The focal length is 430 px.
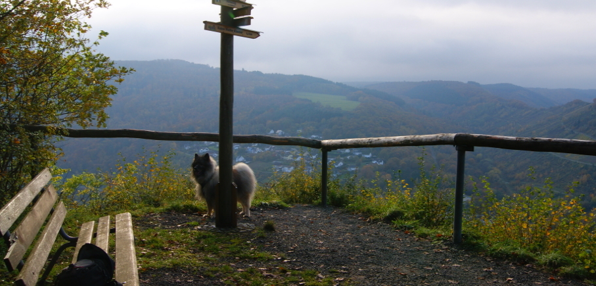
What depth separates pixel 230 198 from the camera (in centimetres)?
637

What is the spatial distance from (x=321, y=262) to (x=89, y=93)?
12.3 feet

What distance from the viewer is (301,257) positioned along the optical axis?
528 cm

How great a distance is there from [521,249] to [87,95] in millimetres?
5833

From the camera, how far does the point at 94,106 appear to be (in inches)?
236

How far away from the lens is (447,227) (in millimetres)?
6275

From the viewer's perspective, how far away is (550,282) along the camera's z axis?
4361 millimetres

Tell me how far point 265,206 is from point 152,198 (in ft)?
6.79

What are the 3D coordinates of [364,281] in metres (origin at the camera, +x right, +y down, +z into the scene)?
(0.69, 1.44, 4.49)

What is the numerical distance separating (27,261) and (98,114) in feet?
12.8

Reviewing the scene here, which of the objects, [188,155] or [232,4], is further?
[188,155]

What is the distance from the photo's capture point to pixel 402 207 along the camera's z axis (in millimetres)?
7261

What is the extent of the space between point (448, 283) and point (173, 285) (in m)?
2.72

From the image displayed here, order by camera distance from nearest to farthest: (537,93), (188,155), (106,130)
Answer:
(106,130), (188,155), (537,93)

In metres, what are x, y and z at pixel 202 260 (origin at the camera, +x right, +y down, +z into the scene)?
(-1.06, 1.31, 4.88)

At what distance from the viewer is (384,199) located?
7.98 m

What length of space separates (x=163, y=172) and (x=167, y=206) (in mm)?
1388

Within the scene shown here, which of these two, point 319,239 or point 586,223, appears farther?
point 319,239

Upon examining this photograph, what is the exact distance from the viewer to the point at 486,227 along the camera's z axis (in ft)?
18.8

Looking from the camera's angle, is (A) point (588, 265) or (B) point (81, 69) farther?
(B) point (81, 69)

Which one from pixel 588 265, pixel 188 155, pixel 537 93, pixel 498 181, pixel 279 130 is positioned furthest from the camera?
pixel 537 93

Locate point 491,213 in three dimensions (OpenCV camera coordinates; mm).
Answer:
(2691, 979, 5892)

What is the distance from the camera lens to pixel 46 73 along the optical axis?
17.4 ft
